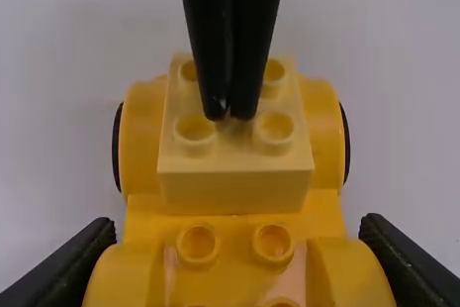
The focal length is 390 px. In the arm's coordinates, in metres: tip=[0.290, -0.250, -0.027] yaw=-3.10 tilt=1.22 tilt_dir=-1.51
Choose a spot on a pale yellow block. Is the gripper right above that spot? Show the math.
Pale yellow block: pixel (235, 177)
Spot straight below the gripper: (240, 238)
Offset right in the picture ≈ 0.000 m
Offset up in the picture ≈ 0.001 m
Picture right, in the arm's axes = (cos(yaw), sin(yaw)) = (cos(-3.10), sin(-3.10)) = (-0.999, -0.042)
Picture up, in the arm's axes = (-sin(yaw), cos(yaw)) = (0.042, -0.999)
Move = offset right · picture right + offset up · picture up = 0.000 · (-0.999, -0.042) + 0.001 · (0.042, -0.999) = (0.000, -0.001) m
Target = tip + move = (0.290, -0.250) + (0.000, -0.001) = (0.290, -0.251) m
Distance to move = √(0.000² + (-0.001)²) = 0.001 m
Lined up (within 0.02 m)? 0.001 < 0.02, so yes
